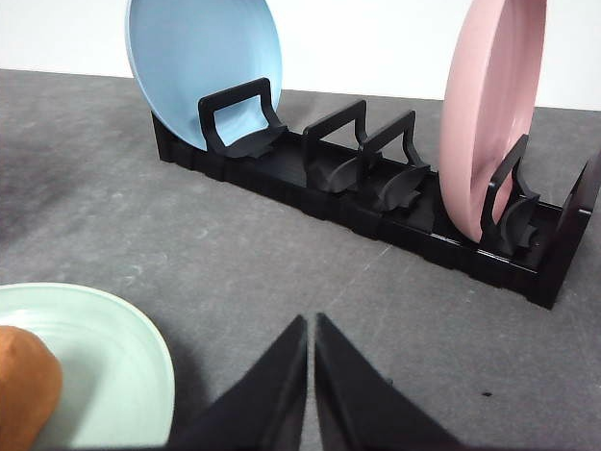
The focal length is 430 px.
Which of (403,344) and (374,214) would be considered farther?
(374,214)

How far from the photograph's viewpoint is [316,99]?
671 millimetres

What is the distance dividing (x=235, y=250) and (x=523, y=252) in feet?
0.743

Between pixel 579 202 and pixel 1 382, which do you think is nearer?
pixel 1 382

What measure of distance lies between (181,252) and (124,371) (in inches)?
4.69

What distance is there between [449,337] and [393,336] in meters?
0.035

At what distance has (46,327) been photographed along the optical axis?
0.878 feet

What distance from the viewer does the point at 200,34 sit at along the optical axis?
46.1 centimetres

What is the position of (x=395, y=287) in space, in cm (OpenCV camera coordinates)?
(6.9, 4.5, 31.5)

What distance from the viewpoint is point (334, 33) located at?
0.654 metres

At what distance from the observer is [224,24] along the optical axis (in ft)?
1.570

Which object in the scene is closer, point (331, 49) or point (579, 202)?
point (579, 202)

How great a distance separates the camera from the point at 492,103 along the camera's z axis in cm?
35.2

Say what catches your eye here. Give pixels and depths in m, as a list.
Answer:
- potato (23, 384): 0.197 m

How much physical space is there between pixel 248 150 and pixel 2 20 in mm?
587

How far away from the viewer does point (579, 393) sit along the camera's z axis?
241 mm

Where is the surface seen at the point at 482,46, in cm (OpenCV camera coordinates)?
(9.9, -9.7, 23.6)

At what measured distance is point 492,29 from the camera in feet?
0.769
